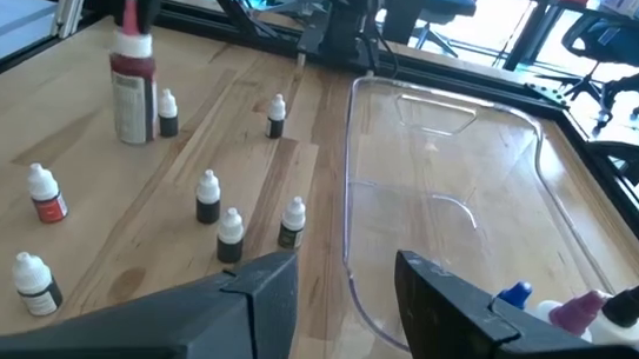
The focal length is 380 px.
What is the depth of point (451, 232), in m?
0.368
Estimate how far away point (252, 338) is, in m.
0.062
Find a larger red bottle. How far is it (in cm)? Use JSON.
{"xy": [132, 59], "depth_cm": 29.9}
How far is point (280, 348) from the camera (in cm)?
8.1
